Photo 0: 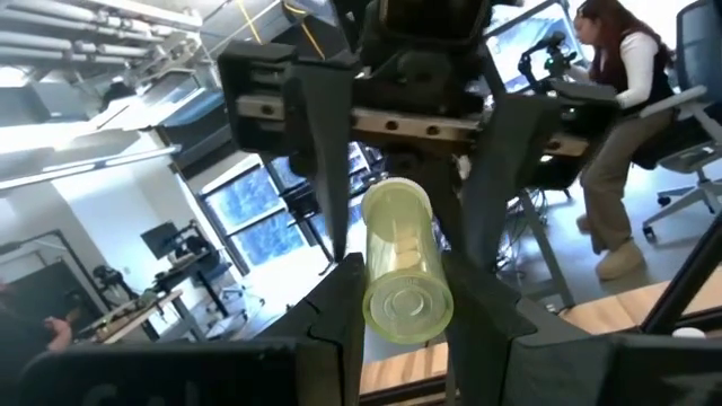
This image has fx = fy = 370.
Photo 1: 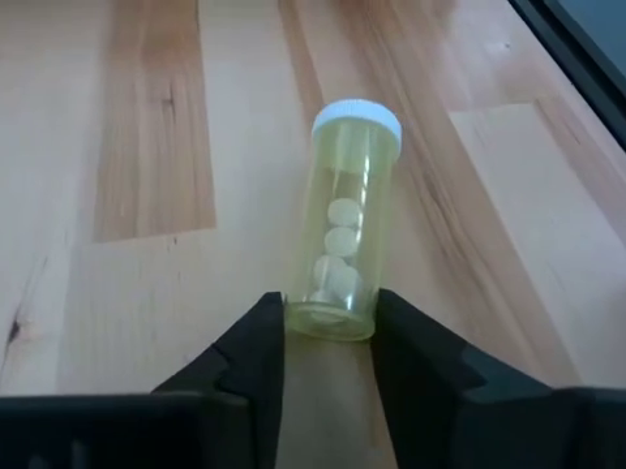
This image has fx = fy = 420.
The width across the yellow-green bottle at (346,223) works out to 2.3 centimeters.
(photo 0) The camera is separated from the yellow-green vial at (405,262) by 9.3 centimeters.
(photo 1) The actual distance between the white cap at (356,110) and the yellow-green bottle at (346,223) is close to 3.1 centimeters.
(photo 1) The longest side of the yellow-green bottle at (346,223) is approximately 6.5 centimeters.
